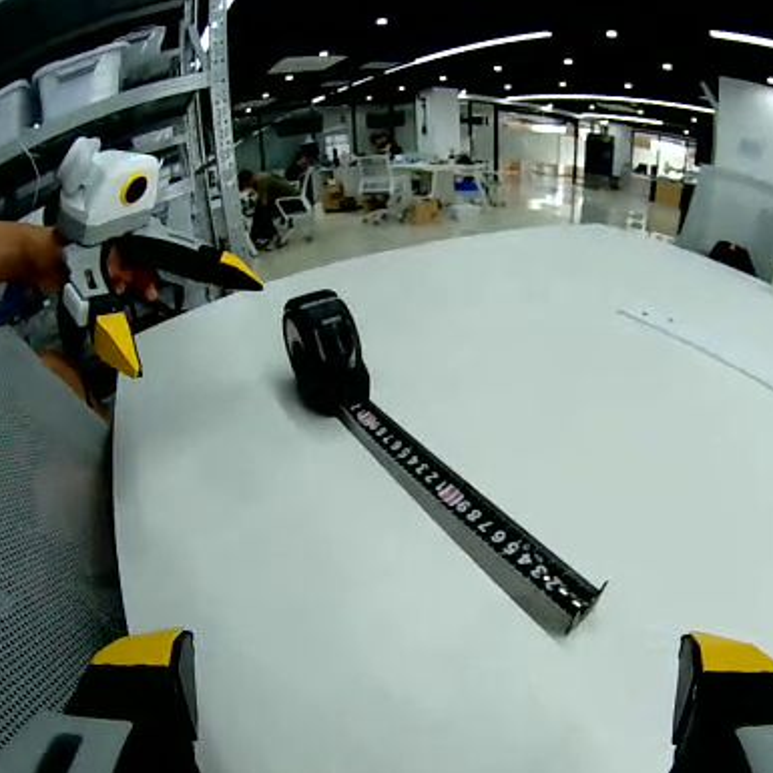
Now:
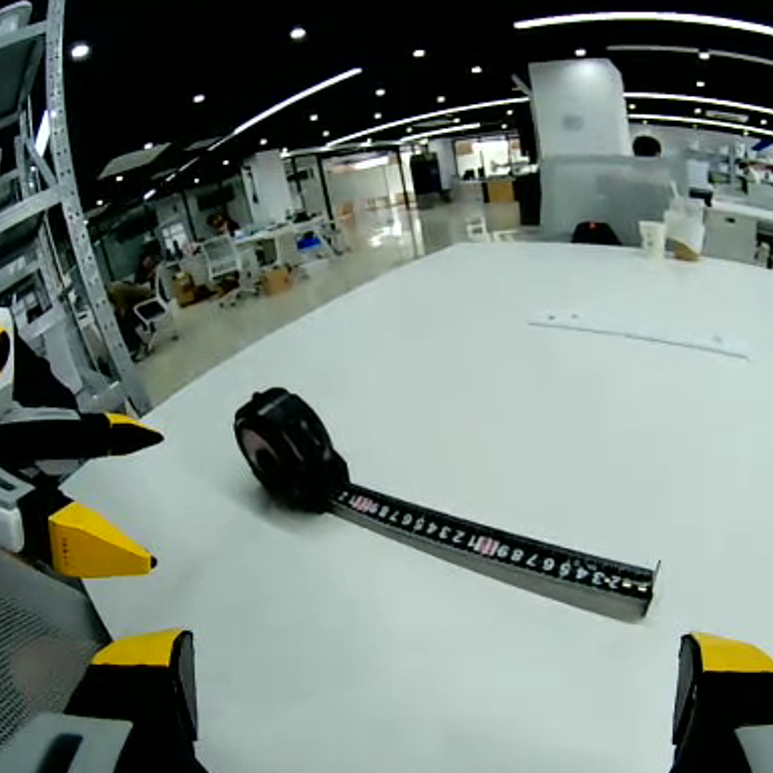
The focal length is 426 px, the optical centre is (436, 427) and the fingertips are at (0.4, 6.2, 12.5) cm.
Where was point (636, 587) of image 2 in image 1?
[571, 598]
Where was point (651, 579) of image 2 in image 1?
[592, 598]
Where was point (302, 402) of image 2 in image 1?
[344, 309]
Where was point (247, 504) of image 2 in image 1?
[274, 387]
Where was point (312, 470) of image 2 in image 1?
[333, 373]
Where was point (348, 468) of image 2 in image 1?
[370, 384]
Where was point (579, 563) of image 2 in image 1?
[528, 548]
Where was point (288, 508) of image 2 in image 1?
[303, 402]
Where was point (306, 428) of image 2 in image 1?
[335, 332]
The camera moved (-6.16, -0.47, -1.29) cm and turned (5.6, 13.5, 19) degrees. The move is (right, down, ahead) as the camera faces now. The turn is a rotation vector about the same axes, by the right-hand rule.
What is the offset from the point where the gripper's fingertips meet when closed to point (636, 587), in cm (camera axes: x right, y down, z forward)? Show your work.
Match in image 1: (571, 598)
Lens distortion: too large to triangulate
Estimated depth ≈ 20.1 cm
Right of the camera ≈ 10.8 cm
Down from the camera ≈ 8.6 cm
Offset = (right, down, depth) - fingertips = (10.8, 8.6, 20.1) - (0.4, 6.2, 12.5) = (10.4, 2.4, 7.6) cm
Between the fingers? no
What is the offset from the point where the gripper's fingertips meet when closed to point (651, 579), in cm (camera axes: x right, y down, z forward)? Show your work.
Match in image 1: (592, 598)
Lens distortion: too large to triangulate
Estimated depth ≈ 20.1 cm
Right of the camera ≈ 11.8 cm
Down from the camera ≈ 8.3 cm
Offset = (right, down, depth) - fingertips = (11.8, 8.3, 20.1) - (0.4, 6.2, 12.5) = (11.4, 2.1, 7.6) cm
Between the fingers? no
